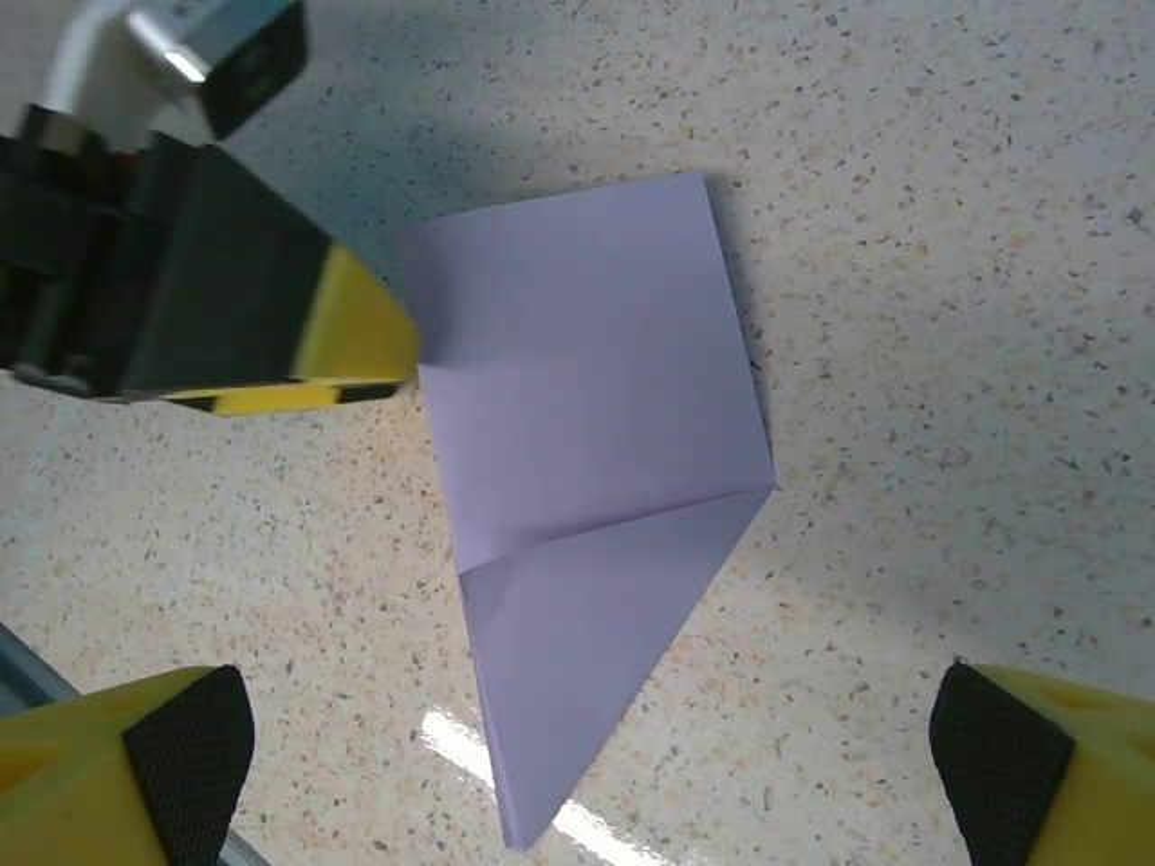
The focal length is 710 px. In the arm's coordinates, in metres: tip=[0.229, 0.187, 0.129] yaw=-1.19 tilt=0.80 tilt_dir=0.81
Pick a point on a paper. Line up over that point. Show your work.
Paper: at (600, 441)
Going straight down, the gripper lands at: (759, 659)
Offset right in the picture ≈ -0.043 m
Offset up in the picture ≈ 0.067 m
Picture right, in the arm's axes = (cos(yaw), sin(yaw)) = (cos(-1.19), sin(-1.19)) = (0.372, -0.928)
Picture up, in the arm's axes = (-sin(yaw), cos(yaw)) = (0.928, 0.372)
Move = offset right × picture right + offset up × picture up = -0.043 × (0.372, -0.928) + 0.067 × (0.928, 0.372) = (0.046, 0.065) m
New position = tip + move = (0.229, 0.187) + (0.046, 0.065) = (0.275, 0.252) m
Distance to move = √(0.046² + 0.065²) = 0.080 m
Lined up before moving (within 0.02 m)? 0.080 ≥ 0.02, so no
